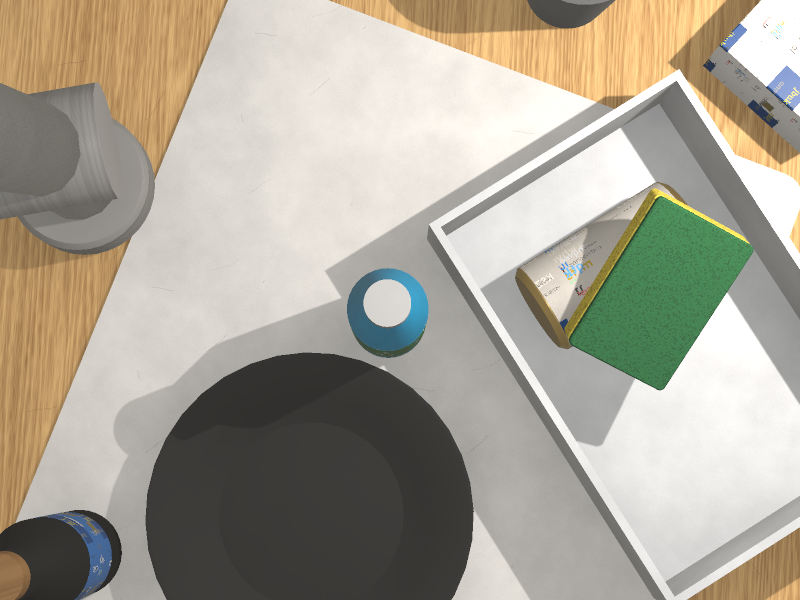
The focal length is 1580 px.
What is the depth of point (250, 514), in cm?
111.3
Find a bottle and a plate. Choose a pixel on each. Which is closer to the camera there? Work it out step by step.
Bottle: pixel (387, 312), depth ≈ 99.3 cm
Plate: pixel (309, 489), depth ≈ 111.5 cm
Depths: 99.3 < 111.5
Closer to the camera: bottle
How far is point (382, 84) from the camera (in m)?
1.146
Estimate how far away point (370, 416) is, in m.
1.114
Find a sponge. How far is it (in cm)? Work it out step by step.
Location: (657, 289)
Edge pixels: (611, 365), (705, 215)
Span in pixels = √((705 − 611)² + (365 − 215)²) = 177 px
True span ≈ 11.7 cm
Distance = focal length × true span ÷ span in pixels = 1580 × 11.7 ÷ 177 = 104.4 cm
